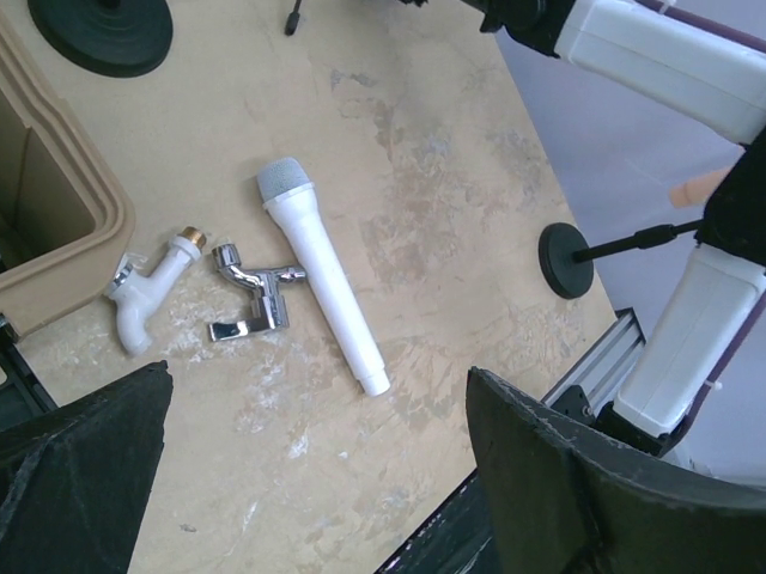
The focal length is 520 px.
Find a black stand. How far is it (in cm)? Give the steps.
Pixel: (111, 35)
Edge pixels: (46, 38), (171, 38)
Size in pixels = 171 - 46 = 125 px
Physical size ≈ 9.8 cm
Depth = focal length · physical size / size in pixels = 520 · 9.8 / 125 = 40.8 cm
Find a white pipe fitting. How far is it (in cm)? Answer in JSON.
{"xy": [135, 292], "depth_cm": 37.9}
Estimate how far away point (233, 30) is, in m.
0.500
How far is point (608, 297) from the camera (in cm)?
78.5
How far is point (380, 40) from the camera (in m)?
0.611
